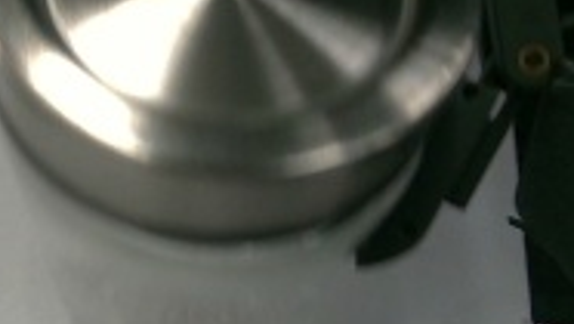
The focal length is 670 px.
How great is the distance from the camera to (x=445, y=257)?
23.5 cm

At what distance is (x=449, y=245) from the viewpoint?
237 millimetres

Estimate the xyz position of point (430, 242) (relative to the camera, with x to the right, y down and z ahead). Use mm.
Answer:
(46, 26, 237)

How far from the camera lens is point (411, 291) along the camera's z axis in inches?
8.92

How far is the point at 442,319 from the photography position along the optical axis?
22.4 centimetres

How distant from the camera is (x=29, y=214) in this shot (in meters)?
0.208

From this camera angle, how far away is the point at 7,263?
0.199 meters

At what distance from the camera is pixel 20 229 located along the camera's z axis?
0.205 m

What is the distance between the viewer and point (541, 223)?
93mm

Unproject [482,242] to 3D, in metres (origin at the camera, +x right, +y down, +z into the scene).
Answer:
(0.063, 0.026, 0.241)

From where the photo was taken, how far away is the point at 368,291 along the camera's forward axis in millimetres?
223
